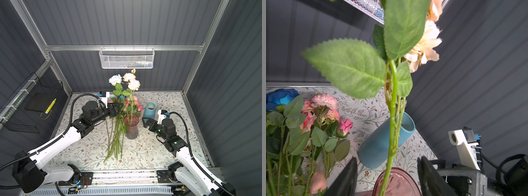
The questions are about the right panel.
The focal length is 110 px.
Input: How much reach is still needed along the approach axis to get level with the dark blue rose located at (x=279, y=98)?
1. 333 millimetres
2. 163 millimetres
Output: 2. 163 millimetres
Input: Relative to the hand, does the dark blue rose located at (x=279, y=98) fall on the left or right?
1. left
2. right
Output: 1. left
